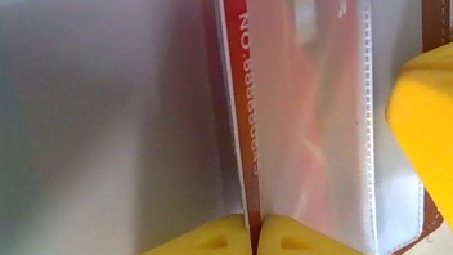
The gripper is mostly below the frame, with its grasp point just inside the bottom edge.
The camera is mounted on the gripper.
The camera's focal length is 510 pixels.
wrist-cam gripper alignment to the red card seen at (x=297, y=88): 9 millimetres right, then 19 millimetres up
